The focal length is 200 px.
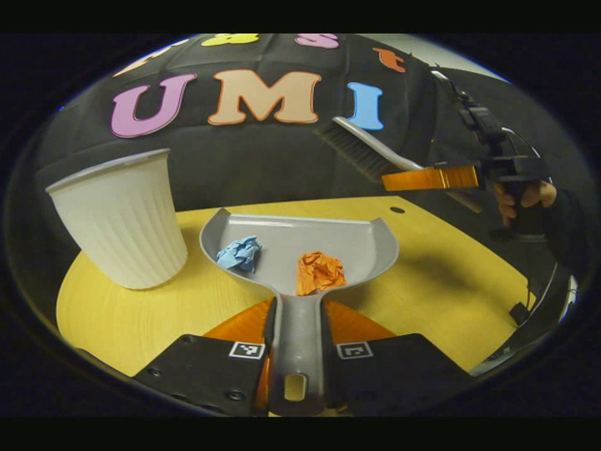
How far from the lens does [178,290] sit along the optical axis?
0.248 metres

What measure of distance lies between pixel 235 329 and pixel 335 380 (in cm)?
6.1

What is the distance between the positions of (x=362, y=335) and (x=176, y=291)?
0.277 meters

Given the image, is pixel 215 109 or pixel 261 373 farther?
pixel 215 109

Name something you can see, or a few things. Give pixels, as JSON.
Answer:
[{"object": "white ribbed bin", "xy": [121, 219]}, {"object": "orange paper wad", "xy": [319, 272]}, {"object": "blue paper wad", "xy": [239, 252]}, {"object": "broom", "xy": [368, 150]}, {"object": "grey dustpan", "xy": [339, 241]}, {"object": "yellow table", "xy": [439, 287]}]

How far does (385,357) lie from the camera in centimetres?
5.8

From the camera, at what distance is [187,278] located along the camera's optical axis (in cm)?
27.4

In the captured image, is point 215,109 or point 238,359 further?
point 215,109

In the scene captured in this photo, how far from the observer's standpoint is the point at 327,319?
0.336 ft

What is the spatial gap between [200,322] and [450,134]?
1.103 meters

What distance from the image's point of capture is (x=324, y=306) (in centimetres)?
11.8

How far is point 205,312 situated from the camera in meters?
0.222

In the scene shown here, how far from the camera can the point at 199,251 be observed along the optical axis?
343mm

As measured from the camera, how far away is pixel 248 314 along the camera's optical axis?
10.7cm

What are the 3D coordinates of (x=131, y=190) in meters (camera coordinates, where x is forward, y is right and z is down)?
(0.159, -0.186, -0.045)

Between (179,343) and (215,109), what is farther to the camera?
(215,109)

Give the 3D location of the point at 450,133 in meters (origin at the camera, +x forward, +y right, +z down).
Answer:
(0.625, 0.681, -0.481)

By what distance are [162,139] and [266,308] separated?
570 mm
